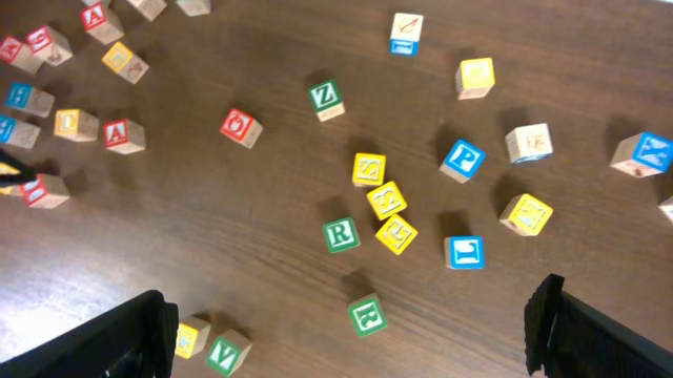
the yellow block located at x=395, y=234 side relative to gripper (left/right): right
the yellow block located at x=395, y=234 forward offset from the fingertips along the approach axis: 21.9 cm
